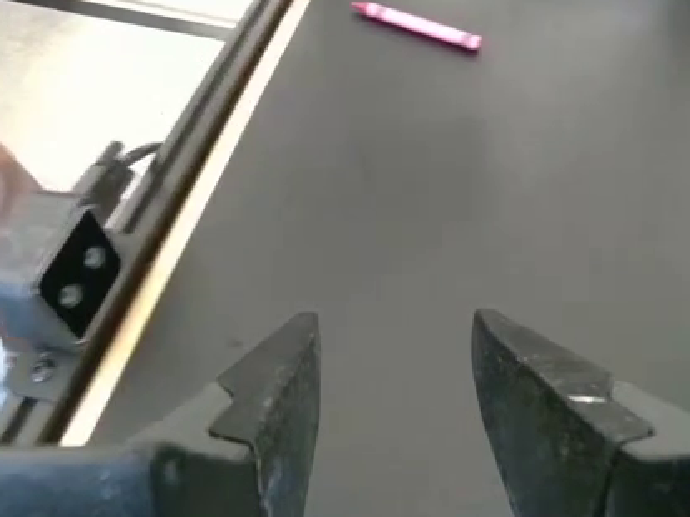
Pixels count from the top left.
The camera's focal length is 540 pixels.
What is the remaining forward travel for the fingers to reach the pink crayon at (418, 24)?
Approximately 294 millimeters.
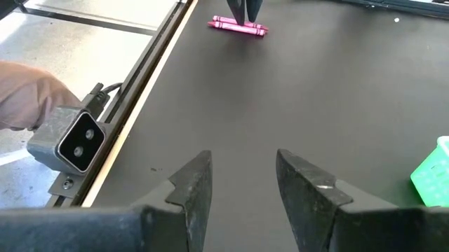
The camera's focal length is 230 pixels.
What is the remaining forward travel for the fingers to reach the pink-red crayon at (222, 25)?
Approximately 296 millimeters.
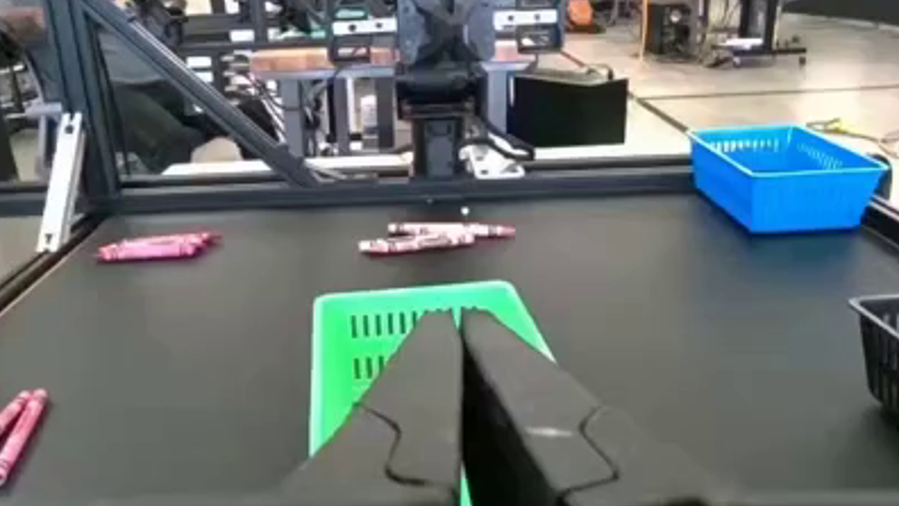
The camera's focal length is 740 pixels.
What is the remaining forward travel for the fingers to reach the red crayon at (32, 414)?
Approximately 262 millimeters.
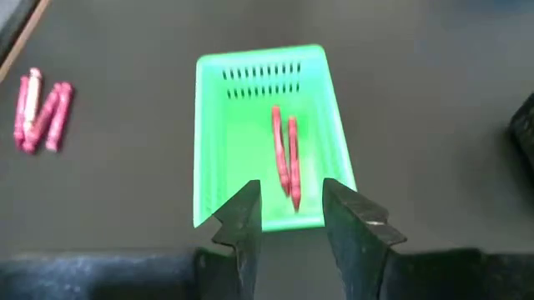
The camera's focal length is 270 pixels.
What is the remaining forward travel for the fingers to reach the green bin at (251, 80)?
Approximately 166 millimeters.
